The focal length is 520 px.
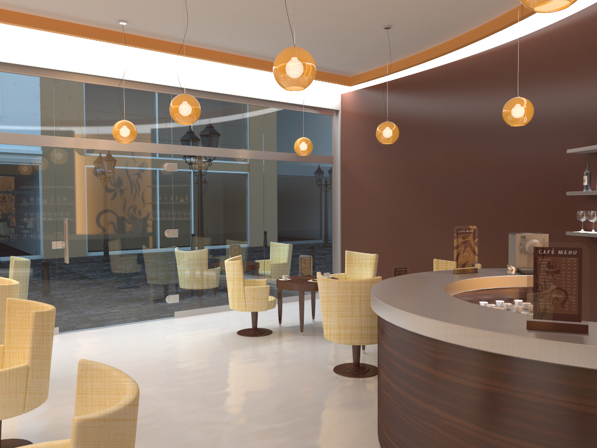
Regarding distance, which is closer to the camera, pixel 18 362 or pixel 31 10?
pixel 18 362

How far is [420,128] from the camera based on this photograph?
8.13 meters

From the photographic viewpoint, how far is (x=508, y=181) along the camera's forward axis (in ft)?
22.0

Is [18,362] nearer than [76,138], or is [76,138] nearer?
[18,362]

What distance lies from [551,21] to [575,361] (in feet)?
17.4

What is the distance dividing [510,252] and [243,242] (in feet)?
15.8

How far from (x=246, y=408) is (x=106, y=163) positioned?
4.40 m

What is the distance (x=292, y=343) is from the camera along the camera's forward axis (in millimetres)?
6385

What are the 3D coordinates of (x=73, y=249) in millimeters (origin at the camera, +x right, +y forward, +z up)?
(-3051, 7018, -352)

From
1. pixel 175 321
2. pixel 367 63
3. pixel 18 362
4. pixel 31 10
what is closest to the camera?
pixel 18 362

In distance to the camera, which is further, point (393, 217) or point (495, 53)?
point (393, 217)

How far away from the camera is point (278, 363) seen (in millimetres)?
5598

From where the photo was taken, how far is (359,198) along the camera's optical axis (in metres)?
9.35

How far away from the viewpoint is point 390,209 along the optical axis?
28.6ft

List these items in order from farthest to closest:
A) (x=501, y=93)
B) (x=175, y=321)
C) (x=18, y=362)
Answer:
(x=175, y=321) → (x=501, y=93) → (x=18, y=362)

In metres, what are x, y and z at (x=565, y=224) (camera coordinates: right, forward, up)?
(3.02, 5.85, -0.01)

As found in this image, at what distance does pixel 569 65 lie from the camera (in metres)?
5.77

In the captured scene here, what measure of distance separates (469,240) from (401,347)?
1836 mm

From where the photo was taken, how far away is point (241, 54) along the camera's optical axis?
783 cm

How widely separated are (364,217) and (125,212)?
13.4 ft

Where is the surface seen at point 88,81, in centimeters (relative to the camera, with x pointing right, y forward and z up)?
(-287, 707, 195)

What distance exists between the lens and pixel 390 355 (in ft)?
10.4

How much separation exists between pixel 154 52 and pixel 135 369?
439 centimetres
